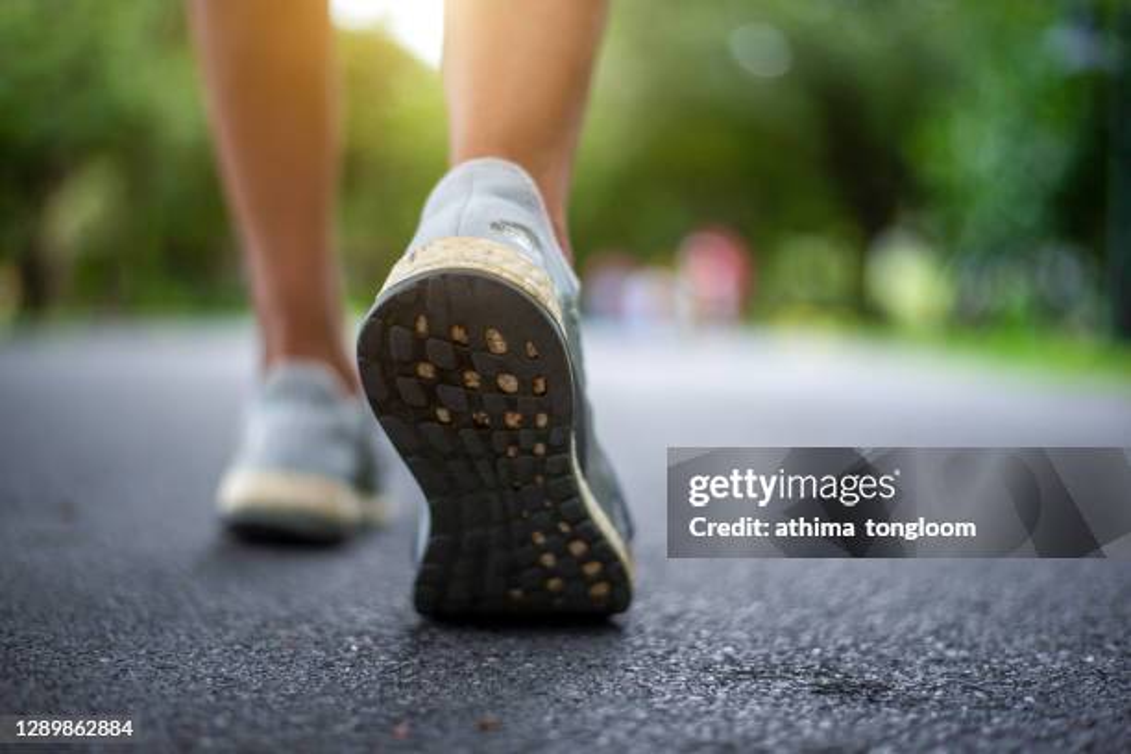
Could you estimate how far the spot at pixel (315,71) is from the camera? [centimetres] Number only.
115.2
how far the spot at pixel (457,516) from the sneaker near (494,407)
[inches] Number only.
2.5
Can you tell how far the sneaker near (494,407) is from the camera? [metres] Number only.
0.812
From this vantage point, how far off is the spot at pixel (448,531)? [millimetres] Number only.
851
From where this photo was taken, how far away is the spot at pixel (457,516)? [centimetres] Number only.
84.5
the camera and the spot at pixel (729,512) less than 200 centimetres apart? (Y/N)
Y
